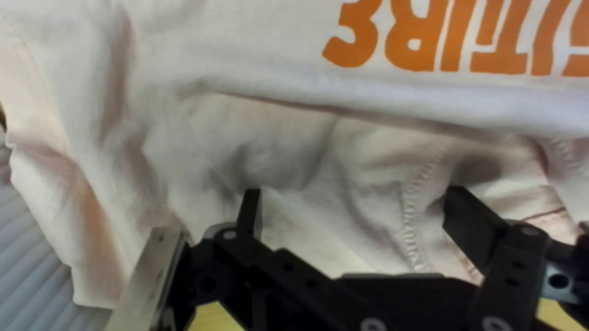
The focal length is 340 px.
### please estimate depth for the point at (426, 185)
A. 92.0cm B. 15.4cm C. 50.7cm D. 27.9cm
B

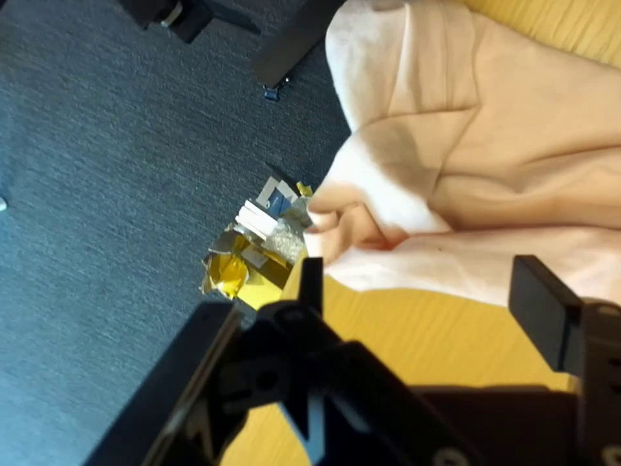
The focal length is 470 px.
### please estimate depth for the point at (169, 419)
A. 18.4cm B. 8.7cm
B

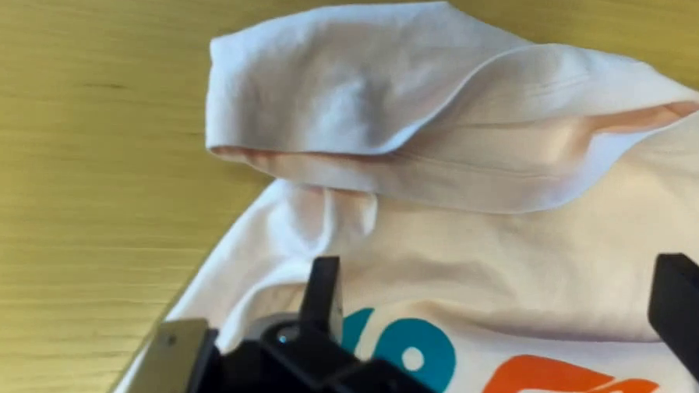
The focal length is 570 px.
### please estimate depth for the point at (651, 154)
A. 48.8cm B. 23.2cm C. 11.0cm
B

